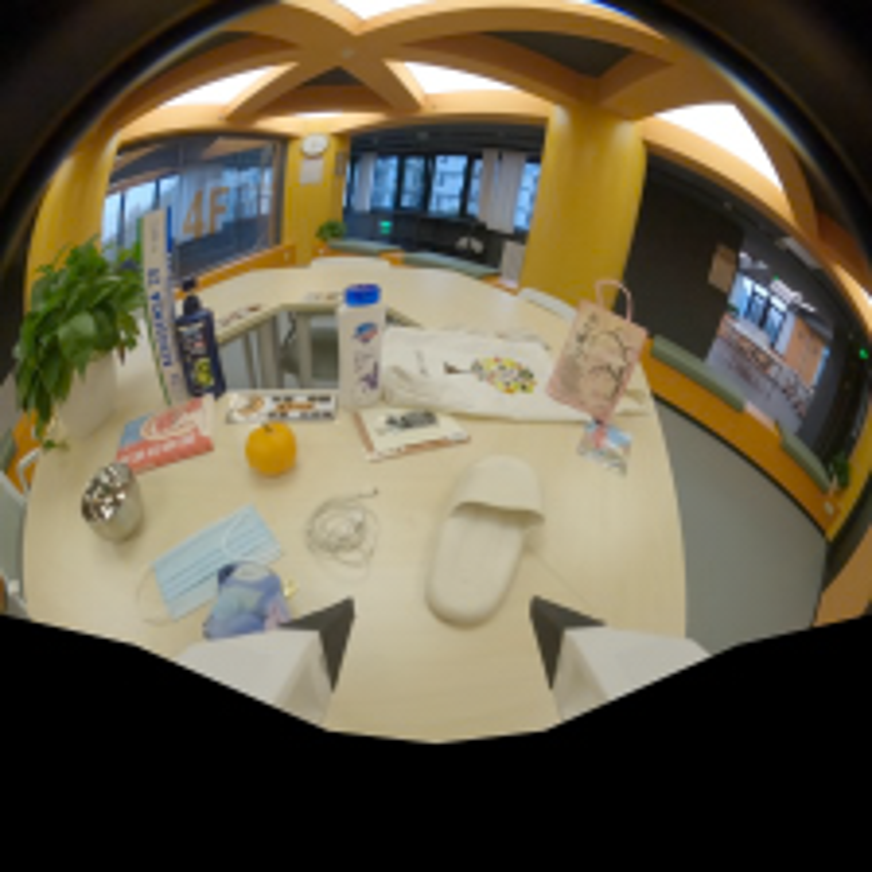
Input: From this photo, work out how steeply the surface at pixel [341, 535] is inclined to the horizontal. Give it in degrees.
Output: 2
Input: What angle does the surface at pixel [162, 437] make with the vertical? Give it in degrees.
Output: 89
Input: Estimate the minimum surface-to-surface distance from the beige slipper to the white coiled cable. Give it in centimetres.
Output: 7
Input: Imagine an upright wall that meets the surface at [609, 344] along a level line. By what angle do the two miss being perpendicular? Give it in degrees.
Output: 68
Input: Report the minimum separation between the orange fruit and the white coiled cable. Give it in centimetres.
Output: 6
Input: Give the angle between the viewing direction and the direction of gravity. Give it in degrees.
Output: 51
